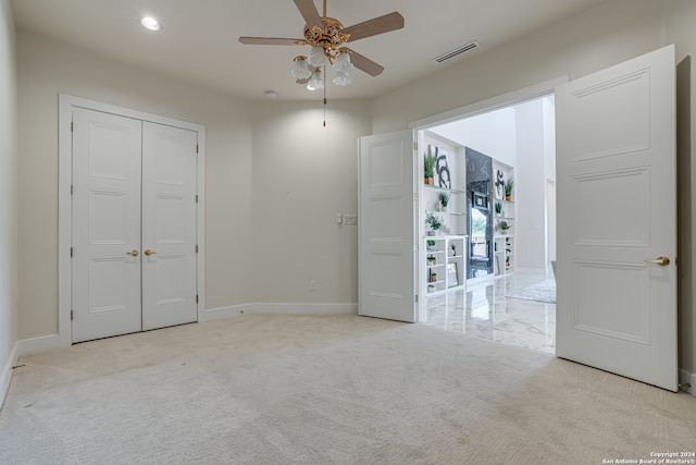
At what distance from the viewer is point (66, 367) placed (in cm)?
279

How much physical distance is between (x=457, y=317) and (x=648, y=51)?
3293 mm

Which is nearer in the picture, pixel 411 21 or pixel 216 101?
pixel 411 21

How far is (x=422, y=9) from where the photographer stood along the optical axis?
112 inches

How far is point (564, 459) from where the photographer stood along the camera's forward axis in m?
1.61

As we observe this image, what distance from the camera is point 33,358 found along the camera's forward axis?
9.82 ft

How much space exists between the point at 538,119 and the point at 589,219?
8.39 metres

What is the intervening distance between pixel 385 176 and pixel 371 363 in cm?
244

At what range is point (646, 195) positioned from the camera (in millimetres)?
2434

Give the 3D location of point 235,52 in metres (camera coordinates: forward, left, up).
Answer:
(3.50, 1.17, 1.87)

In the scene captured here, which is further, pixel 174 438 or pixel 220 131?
pixel 220 131

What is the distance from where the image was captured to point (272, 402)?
86.1 inches

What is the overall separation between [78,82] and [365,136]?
324 cm

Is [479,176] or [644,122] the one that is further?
[479,176]

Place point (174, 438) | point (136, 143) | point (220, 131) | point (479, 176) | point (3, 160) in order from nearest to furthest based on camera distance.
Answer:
point (174, 438), point (3, 160), point (136, 143), point (220, 131), point (479, 176)

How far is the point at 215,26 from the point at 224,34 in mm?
123

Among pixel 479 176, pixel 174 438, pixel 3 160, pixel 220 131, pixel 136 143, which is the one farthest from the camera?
pixel 479 176

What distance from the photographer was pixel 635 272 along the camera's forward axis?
2.49 metres

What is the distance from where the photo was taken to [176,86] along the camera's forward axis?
4.15m

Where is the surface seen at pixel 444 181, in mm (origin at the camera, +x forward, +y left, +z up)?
(6621, -1894, 1006)

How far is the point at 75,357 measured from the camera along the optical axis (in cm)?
302

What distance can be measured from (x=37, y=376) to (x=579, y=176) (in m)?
4.62

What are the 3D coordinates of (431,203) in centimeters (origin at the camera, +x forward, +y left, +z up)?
(636, -157, 56)
